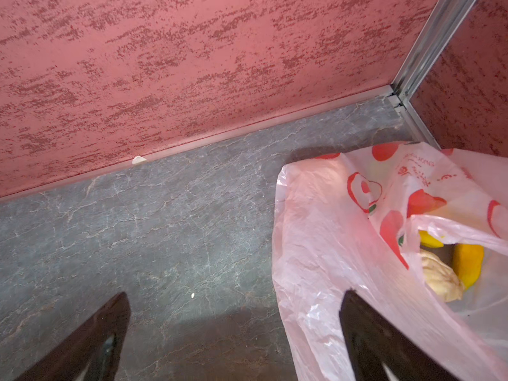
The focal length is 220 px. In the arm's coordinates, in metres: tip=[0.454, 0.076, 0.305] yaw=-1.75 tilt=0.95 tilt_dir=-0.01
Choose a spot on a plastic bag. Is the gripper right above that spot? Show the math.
Plastic bag: pixel (356, 202)
Going straight down, the gripper lands at: (270, 300)
Gap right in the picture: about 0.135 m
Gap up in the picture: about 0.117 m
Picture right, in the arm's axes = (cos(yaw), sin(yaw)) = (cos(-1.75), sin(-1.75)) = (-0.178, -0.984)
Picture up, in the arm's axes = (-sin(yaw), cos(yaw)) = (0.984, -0.178)
Move = gap right * picture right + gap up * picture up = 0.135 * (-0.178, -0.984) + 0.117 * (0.984, -0.178) = (0.091, -0.154) m
Target = tip + move = (0.454, 0.076) + (0.091, -0.154) = (0.545, -0.078) m
Length of the move = sqrt(0.091^2 + (-0.154)^2) = 0.179 m
Lined up (within 0.02 m)? 0.179 >= 0.02, so no
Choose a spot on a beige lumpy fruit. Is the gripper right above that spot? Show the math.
Beige lumpy fruit: pixel (444, 282)
Going straight down, the gripper lands at: (270, 300)
Gap right in the picture: about 0.217 m
Gap up in the picture: about 0.018 m
Picture right, in the arm's axes = (cos(yaw), sin(yaw)) = (cos(-1.75), sin(-1.75)) = (-0.178, -0.984)
Picture up, in the arm's axes = (-sin(yaw), cos(yaw)) = (0.984, -0.178)
Move = gap right * picture right + gap up * picture up = 0.217 * (-0.178, -0.984) + 0.018 * (0.984, -0.178) = (-0.021, -0.217) m
Target = tip + move = (0.454, 0.076) + (-0.021, -0.217) = (0.433, -0.141) m
Length of the move = sqrt((-0.021)^2 + (-0.217)^2) = 0.218 m
Lined up (within 0.02 m)? 0.218 >= 0.02, so no
